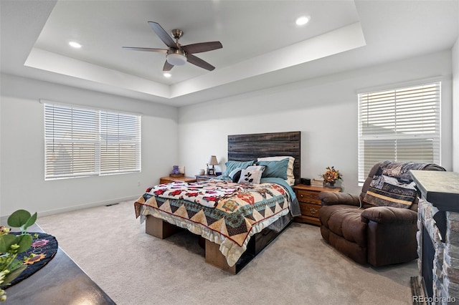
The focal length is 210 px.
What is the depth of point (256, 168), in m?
3.637
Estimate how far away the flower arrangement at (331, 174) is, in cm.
341.4
